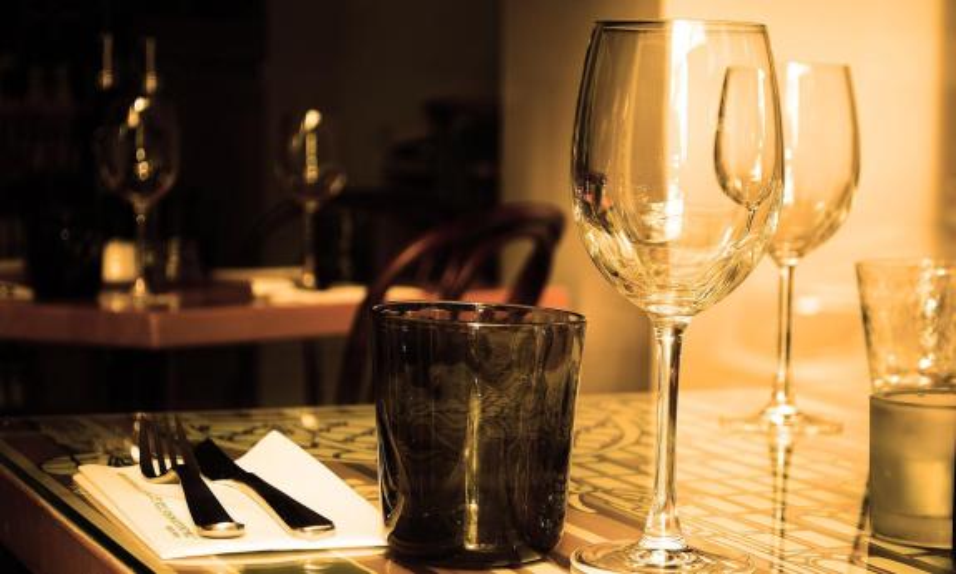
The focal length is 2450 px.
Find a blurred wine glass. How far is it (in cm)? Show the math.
Pixel: (808, 212)
Edges: (778, 428), (828, 65)
Apparent size = √((828 − 778)² + (428 − 65)²) = 366 px
Actual size ≈ 20.6 cm
Depth = focal length × actual size ÷ apparent size = 2450 × 20.6 ÷ 366 = 137.9 cm
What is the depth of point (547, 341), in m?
0.983
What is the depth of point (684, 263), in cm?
98.1
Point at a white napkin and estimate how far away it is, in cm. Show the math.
Pixel: (261, 528)
Edges: (95, 501), (378, 511)
Apparent size = √((378 − 95)² + (511 − 501)²) = 283 px
Actual size ≈ 12.1 cm
Depth = focal length × actual size ÷ apparent size = 2450 × 12.1 ÷ 283 = 104.8 cm
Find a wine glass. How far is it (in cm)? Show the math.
Pixel: (677, 215)
Edges: (657, 569), (682, 20)
Apparent size = √((682 − 657)² + (569 − 20)²) = 550 px
Actual size ≈ 21.9 cm
Depth = focal length × actual size ÷ apparent size = 2450 × 21.9 ÷ 550 = 97.6 cm
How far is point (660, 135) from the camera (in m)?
0.965
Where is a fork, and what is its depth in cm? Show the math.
Pixel: (187, 470)
Edges: (140, 416), (228, 536)
Apparent size = √((228 − 140)² + (536 − 416)²) = 149 px
Actual size ≈ 6.6 cm
Depth = focal length × actual size ÷ apparent size = 2450 × 6.6 ÷ 149 = 108.5 cm
